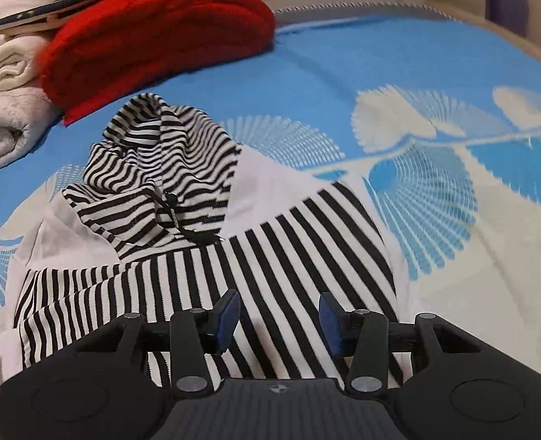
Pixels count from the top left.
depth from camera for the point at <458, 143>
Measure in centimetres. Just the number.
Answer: 31.7
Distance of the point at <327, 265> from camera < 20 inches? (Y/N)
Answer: Y
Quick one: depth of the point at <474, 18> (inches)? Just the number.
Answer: 28.2
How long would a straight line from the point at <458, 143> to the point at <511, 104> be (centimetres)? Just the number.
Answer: 22.4
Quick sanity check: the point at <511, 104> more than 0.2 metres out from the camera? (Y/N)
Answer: Y
